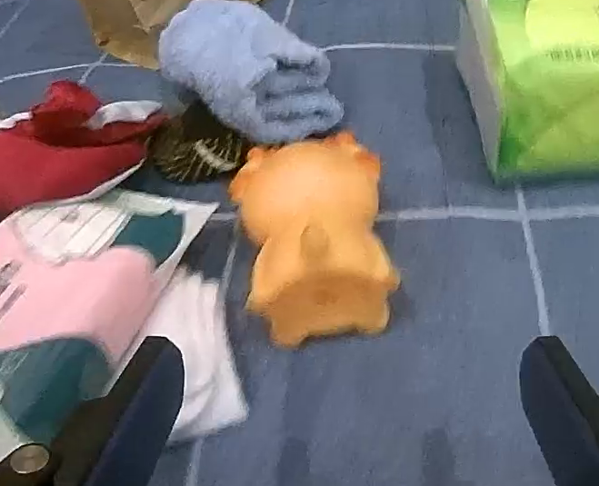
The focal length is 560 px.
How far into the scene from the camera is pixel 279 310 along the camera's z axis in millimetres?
186

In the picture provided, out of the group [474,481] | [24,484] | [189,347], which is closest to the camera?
[24,484]

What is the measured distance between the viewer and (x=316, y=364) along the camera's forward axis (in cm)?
19.8

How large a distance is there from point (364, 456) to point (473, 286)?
78mm

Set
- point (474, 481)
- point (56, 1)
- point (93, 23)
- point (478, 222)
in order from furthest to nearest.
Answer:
point (56, 1) → point (93, 23) → point (478, 222) → point (474, 481)

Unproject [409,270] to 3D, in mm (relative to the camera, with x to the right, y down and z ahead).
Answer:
(43, 11, 217)

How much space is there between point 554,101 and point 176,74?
0.179 meters

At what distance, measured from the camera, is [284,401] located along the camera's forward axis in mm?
192

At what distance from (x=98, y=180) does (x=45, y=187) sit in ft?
0.072

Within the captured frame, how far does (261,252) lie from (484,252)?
0.298ft

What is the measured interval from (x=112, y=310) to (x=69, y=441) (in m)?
0.099

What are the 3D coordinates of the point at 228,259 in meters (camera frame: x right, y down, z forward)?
(-0.030, 0.007, 0.233)

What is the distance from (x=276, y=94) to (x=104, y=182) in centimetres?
8.3

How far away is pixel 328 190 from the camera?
193 millimetres

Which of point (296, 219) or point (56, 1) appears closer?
point (296, 219)

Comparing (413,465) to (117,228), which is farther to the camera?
(117,228)

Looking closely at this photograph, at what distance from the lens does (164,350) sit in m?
0.105

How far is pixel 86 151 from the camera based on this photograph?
0.707ft

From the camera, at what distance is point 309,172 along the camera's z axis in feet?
0.650

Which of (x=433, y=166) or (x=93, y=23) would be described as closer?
(x=433, y=166)

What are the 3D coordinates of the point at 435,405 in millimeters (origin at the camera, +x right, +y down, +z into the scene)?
(46, 56, 182)

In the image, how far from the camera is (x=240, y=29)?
10.18 inches

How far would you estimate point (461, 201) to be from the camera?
0.234 m
